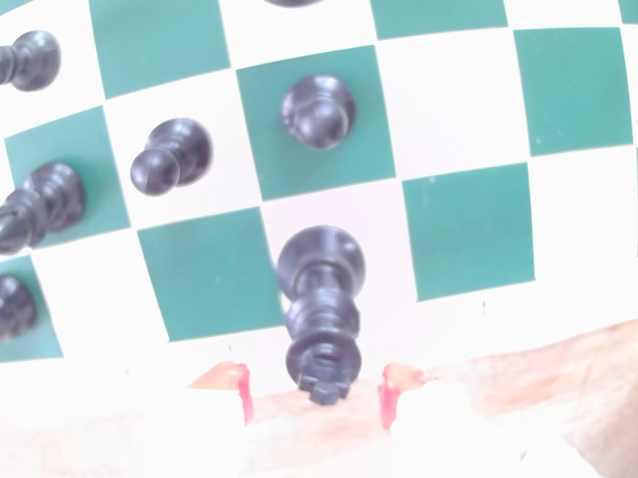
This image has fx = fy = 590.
What depth does the camera see the spot at (307,112) at?
A: 0.074 metres
B: 0.123 metres
B: 0.123 metres
At what distance from the camera does the spot at (96,297) appear?
A: 0.301 metres
B: 0.166 metres
B: 0.166 metres
The spot at (219,143) from the spot at (513,196), distance?
A: 0.310 metres
B: 0.128 metres
C: 0.082 metres
D: 0.199 metres
C: 0.082 metres
